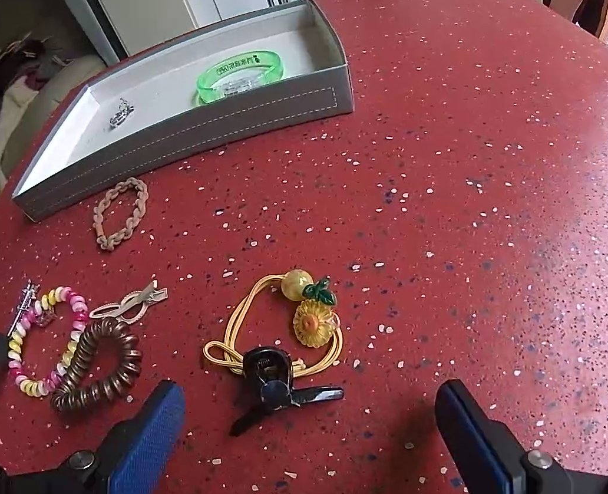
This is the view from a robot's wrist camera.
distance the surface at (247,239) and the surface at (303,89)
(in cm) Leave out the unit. 10.2
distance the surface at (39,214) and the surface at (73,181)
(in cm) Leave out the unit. 6.2
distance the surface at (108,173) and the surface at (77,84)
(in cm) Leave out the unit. 92.1
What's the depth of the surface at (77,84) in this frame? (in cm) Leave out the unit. 85.1
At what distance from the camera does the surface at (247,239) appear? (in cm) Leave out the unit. 18.4
